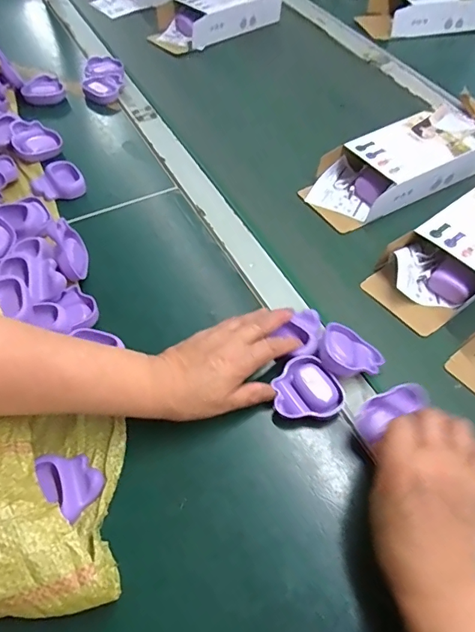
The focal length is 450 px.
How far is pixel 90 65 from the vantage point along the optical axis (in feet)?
2.441

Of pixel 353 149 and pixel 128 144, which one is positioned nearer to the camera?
pixel 353 149

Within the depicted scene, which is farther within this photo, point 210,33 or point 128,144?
point 210,33

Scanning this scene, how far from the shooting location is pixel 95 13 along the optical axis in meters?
0.932

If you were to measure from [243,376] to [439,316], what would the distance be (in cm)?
23.3

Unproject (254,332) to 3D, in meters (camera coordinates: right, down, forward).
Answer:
(0.015, 0.016, 0.414)

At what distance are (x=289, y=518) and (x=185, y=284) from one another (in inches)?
10.35

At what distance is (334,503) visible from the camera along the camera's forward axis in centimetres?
36.2

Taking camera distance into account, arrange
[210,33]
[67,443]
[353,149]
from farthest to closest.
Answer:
[210,33] → [353,149] → [67,443]

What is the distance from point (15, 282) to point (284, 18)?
2.495ft

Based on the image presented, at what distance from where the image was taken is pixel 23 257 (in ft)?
1.516

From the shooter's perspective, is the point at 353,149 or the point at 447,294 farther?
the point at 353,149

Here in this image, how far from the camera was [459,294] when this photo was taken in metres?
0.479

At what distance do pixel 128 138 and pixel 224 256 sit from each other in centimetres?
27.3

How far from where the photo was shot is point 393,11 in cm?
85.9

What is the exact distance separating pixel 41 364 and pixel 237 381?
0.516ft

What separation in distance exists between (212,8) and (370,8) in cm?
30.8

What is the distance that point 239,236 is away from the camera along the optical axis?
533 mm

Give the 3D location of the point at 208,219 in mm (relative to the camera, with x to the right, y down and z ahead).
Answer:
(-36, -118, 566)

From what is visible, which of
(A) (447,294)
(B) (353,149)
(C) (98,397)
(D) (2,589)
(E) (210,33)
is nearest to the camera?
(D) (2,589)

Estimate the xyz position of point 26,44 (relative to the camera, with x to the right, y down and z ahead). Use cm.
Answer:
(-42.0, -53.9, 94.3)

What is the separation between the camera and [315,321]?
18.13 inches

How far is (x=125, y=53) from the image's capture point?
85.7 cm
